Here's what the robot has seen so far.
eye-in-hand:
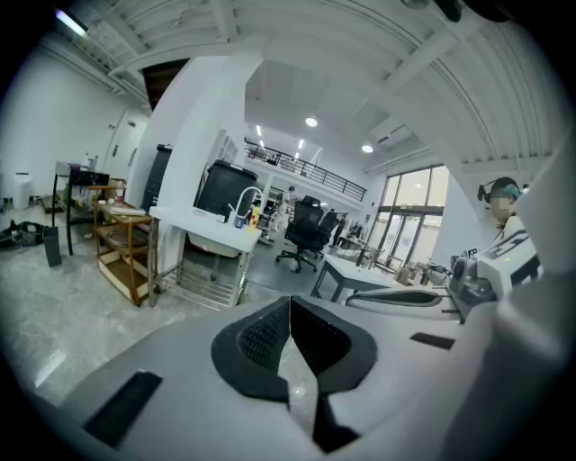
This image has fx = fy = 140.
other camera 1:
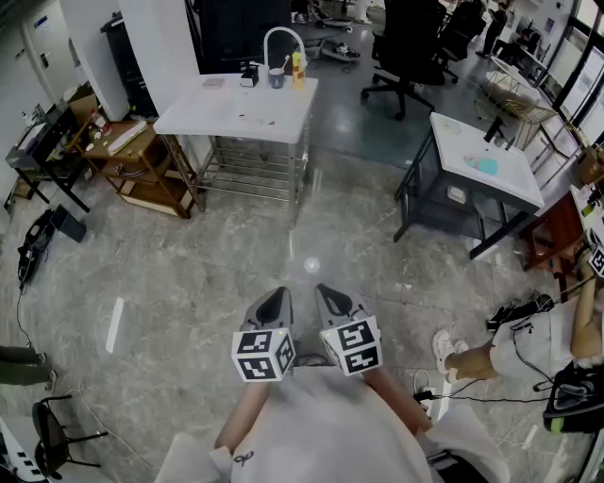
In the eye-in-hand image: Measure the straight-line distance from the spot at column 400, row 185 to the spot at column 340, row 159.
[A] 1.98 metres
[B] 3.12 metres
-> B
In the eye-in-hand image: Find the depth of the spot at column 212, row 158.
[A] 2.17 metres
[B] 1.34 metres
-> A
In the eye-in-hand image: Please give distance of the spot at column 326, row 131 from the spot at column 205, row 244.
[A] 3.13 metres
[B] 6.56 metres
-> B
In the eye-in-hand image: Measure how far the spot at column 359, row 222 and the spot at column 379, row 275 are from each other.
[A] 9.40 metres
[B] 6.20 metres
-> B
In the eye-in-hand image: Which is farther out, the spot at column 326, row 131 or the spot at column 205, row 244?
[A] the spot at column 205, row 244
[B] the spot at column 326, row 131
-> B
